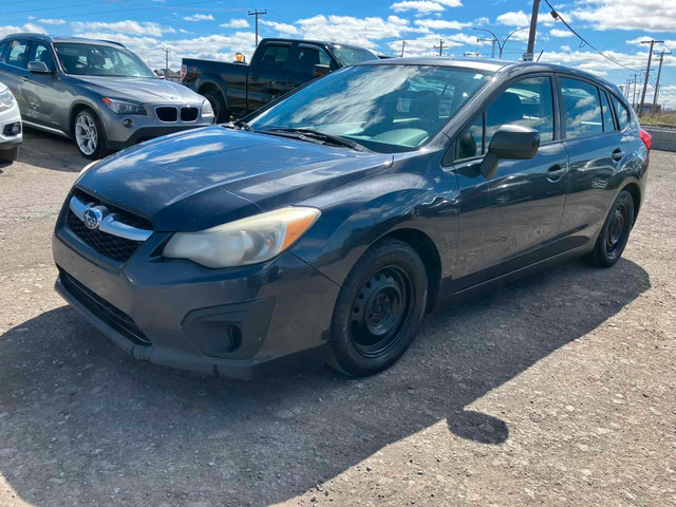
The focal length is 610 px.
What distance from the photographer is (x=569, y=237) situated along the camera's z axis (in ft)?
15.0

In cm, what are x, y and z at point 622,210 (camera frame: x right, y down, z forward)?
(252, -38, 543)

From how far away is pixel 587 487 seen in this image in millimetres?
2580

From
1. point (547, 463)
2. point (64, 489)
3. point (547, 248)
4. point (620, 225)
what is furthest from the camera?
point (620, 225)

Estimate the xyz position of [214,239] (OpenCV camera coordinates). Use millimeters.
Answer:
(-519, -60, 2594)

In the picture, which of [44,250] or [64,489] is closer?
[64,489]

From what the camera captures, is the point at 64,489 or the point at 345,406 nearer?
the point at 64,489

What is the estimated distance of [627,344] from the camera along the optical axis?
399 centimetres

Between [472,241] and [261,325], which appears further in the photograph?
[472,241]

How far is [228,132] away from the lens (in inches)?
150

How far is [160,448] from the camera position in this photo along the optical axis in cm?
259

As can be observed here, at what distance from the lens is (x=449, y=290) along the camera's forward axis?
359 cm

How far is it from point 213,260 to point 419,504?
1.28m

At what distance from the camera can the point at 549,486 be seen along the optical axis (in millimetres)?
2572

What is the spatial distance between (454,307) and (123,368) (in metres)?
2.28

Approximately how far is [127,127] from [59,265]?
554 cm

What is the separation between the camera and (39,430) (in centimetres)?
264

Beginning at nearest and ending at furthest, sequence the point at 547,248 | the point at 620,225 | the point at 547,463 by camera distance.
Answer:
the point at 547,463, the point at 547,248, the point at 620,225

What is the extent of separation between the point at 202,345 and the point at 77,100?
23.7 feet

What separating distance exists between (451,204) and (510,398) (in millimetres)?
1079

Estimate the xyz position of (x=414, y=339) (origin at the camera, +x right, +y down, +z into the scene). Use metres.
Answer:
(0.46, 0.52, 3.72)

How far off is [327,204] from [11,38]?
9.53 meters

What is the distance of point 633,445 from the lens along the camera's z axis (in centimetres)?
290
